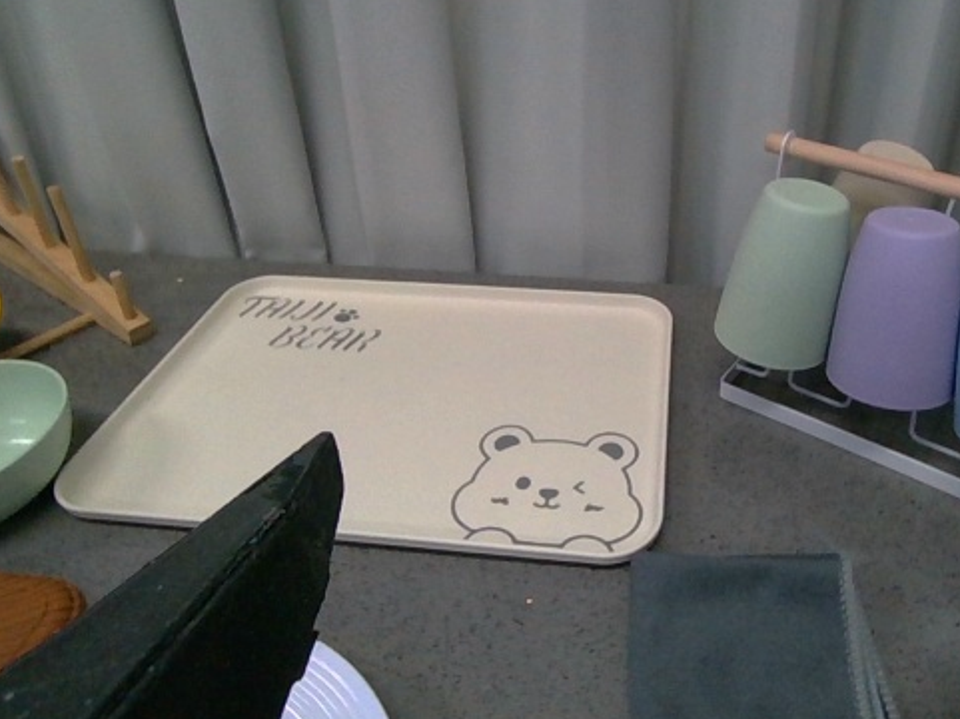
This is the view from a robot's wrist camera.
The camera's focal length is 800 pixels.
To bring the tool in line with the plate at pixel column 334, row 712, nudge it left.
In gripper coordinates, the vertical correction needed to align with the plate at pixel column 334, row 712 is 26 cm down.
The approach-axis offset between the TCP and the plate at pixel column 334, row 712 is 12 cm.
